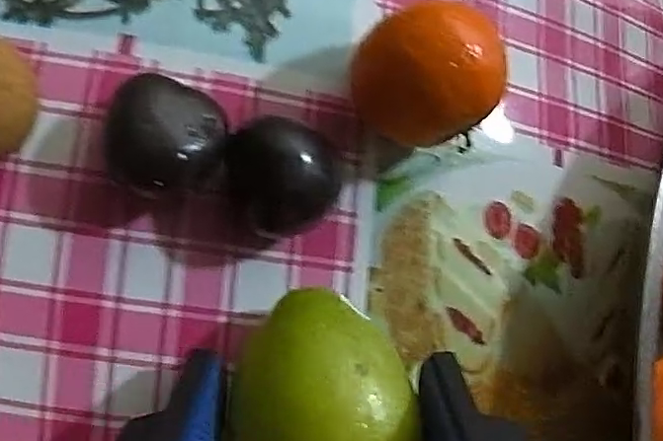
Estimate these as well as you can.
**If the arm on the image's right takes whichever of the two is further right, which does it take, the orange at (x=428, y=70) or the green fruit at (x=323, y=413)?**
The orange

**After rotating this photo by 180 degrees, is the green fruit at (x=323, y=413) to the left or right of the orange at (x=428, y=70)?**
Right

